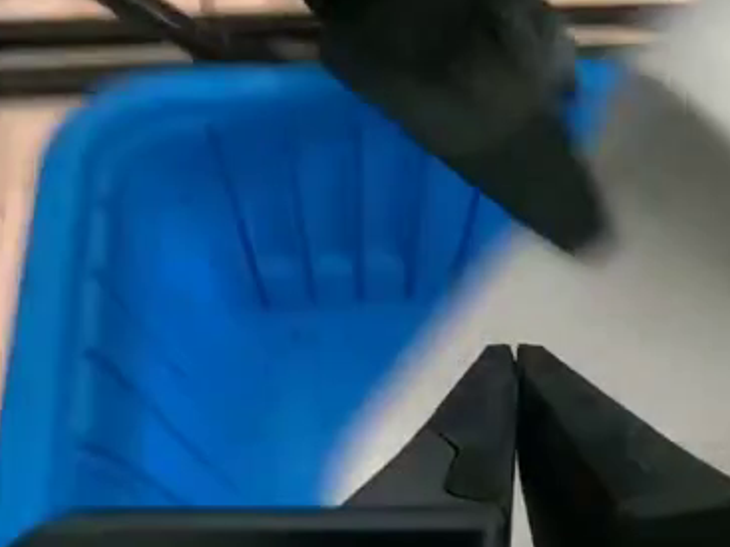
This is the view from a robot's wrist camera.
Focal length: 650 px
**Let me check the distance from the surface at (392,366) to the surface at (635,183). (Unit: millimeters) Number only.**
283

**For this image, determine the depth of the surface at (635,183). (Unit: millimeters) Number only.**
142

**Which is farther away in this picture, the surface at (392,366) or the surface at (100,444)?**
surface at (392,366)

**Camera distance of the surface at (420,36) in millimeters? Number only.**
151

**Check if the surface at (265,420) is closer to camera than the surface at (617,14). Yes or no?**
yes

